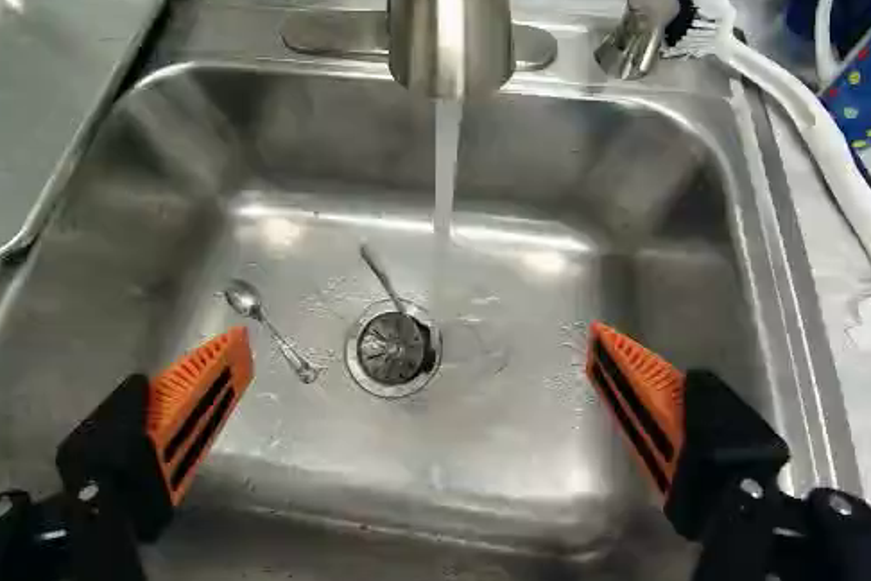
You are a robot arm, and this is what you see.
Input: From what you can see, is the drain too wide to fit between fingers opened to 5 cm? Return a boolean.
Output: true
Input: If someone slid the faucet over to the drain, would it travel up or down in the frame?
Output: down
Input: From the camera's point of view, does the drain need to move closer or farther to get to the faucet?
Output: closer
